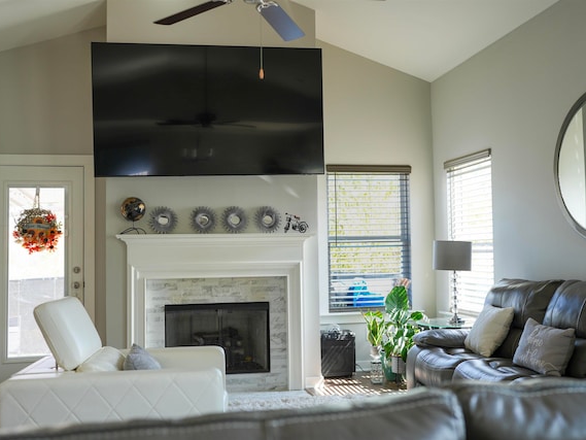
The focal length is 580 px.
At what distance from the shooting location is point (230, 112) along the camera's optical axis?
4.97 m

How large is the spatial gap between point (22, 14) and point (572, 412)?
201 inches

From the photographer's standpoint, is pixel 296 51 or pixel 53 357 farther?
pixel 296 51

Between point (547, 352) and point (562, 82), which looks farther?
point (562, 82)

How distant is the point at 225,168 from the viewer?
4974 millimetres

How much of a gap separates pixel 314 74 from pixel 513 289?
2.43 meters

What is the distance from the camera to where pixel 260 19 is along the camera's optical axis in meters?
5.23

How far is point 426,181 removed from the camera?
20.1 feet

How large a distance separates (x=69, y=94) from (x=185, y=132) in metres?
1.45

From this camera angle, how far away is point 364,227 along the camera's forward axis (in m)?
5.99

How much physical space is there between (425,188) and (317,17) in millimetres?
2075

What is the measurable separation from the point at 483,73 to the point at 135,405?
162 inches

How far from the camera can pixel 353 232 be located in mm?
5964

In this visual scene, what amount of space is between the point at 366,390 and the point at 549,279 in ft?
5.97

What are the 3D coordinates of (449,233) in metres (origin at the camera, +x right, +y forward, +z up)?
(1.56, 5.79, -0.13)

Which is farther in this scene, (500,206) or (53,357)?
(500,206)

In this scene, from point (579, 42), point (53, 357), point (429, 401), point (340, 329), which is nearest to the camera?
point (429, 401)

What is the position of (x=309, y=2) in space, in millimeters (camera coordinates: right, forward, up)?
(146, 5147, 1923)

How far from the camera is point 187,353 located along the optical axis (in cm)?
361

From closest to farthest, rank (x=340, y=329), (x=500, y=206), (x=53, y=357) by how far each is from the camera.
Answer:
(x=53, y=357) < (x=500, y=206) < (x=340, y=329)

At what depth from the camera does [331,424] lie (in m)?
0.89

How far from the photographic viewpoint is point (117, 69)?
4840 mm

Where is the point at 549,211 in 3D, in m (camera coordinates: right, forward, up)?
(1.85, 4.19, 0.06)
